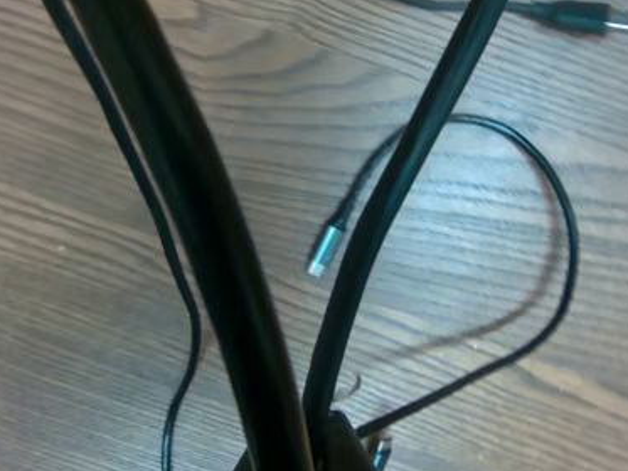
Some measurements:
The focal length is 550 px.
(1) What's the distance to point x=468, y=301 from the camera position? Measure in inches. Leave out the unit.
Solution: 11.7
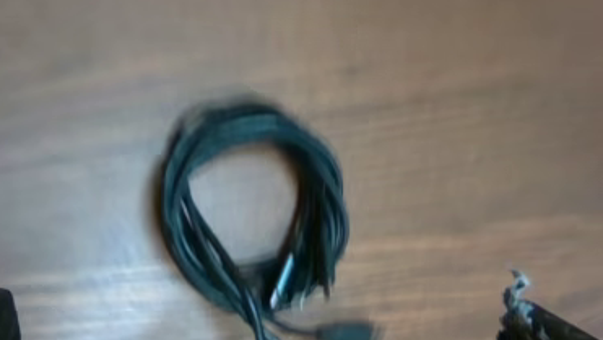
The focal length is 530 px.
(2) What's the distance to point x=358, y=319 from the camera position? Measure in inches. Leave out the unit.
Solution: 12.6
